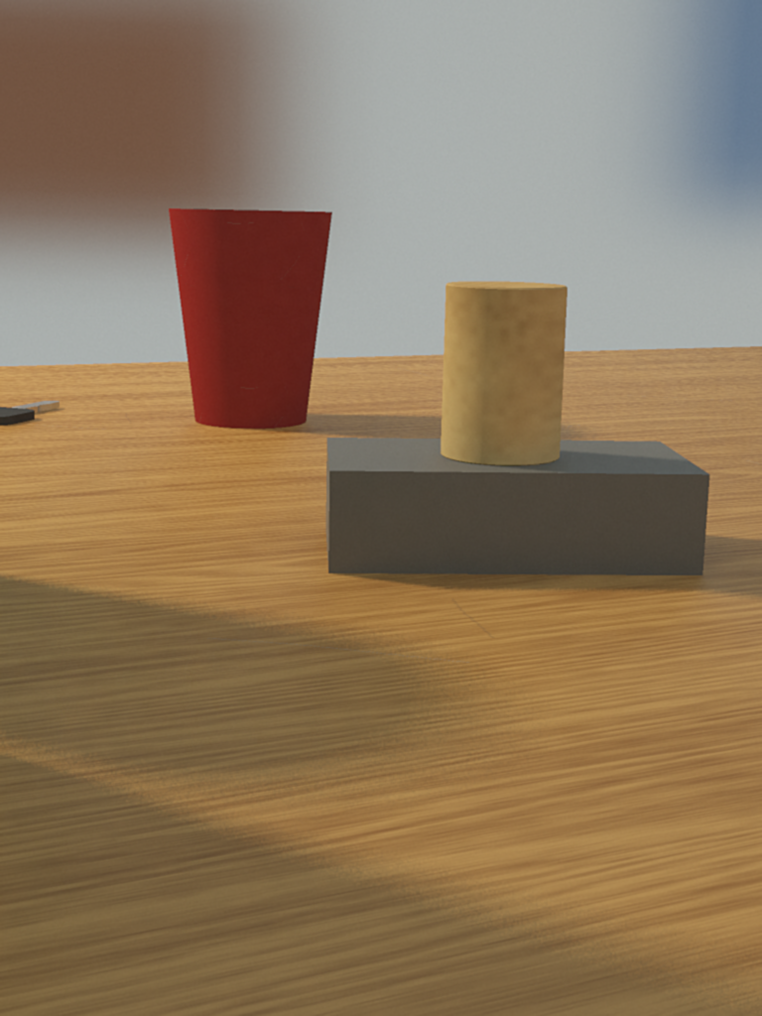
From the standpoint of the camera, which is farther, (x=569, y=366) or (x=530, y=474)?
(x=569, y=366)

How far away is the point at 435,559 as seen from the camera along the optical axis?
33.6 cm

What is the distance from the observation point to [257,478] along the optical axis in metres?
0.451

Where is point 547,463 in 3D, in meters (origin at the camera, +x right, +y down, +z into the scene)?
(0.041, -0.011, 0.345)

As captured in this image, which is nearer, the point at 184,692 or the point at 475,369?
the point at 184,692

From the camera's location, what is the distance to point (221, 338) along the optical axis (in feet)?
1.773

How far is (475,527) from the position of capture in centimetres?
33.5

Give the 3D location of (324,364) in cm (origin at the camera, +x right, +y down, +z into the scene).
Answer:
(-3.2, -8.1, 78.3)

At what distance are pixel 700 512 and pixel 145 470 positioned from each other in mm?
199

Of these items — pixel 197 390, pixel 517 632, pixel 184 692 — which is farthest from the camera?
pixel 197 390

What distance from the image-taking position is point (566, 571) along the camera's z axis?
1.111 feet

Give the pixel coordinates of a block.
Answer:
(514, 511)

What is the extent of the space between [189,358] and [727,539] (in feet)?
0.845

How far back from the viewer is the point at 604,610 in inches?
12.17

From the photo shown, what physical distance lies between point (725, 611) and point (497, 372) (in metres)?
0.079

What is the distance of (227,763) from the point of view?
0.220 metres

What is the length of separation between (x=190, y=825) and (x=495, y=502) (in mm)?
154

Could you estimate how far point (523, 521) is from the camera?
335mm
